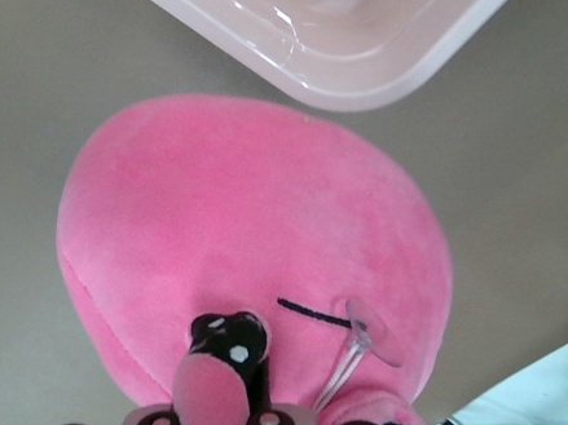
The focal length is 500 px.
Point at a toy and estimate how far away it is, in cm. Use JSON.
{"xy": [245, 217], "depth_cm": 20.0}
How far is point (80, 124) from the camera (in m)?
0.473
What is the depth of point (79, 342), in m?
0.654
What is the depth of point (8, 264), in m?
0.584
